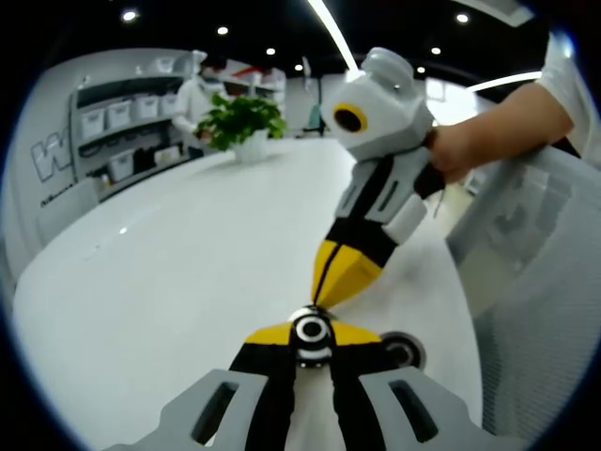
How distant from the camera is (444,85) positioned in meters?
2.946

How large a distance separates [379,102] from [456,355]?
0.192 metres

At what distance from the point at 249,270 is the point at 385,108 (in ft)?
0.625

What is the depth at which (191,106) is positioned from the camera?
3.833 feet

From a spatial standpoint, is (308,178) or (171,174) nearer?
(308,178)

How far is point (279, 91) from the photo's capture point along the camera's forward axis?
140.30 inches

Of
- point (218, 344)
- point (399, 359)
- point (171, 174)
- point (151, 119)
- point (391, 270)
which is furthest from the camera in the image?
point (151, 119)

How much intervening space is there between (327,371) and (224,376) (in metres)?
0.084

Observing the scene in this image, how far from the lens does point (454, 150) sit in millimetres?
123

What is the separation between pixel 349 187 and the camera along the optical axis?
175 mm

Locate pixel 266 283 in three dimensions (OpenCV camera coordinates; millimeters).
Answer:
(-38, 50, 185)

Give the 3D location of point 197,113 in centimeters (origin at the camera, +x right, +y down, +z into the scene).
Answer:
(-87.0, -94.3, 122.8)

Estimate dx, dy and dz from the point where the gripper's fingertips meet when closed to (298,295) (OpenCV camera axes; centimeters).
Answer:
(-1.1, -0.2, 5.5)

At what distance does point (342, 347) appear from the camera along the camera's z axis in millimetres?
77

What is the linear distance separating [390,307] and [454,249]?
0.159m

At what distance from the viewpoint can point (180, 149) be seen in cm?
209.7

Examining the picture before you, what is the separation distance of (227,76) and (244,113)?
8.107ft

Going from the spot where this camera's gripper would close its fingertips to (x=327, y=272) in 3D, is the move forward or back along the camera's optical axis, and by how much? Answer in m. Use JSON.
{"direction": "forward", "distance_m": 0.028}

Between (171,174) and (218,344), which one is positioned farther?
(171,174)

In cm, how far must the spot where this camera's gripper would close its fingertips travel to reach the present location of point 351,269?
4.3

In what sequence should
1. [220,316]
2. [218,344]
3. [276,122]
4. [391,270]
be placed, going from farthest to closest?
1. [276,122]
2. [391,270]
3. [220,316]
4. [218,344]

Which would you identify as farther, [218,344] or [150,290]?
[150,290]

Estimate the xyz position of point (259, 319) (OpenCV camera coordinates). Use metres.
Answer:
(-0.038, 0.072, 0.147)

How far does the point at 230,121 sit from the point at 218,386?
2.531 feet

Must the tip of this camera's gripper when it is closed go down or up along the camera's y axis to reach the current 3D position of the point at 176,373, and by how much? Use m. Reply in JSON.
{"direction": "down", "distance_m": 0.047}

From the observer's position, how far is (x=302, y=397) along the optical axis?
0.092 metres

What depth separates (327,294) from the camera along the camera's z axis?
0.129 metres
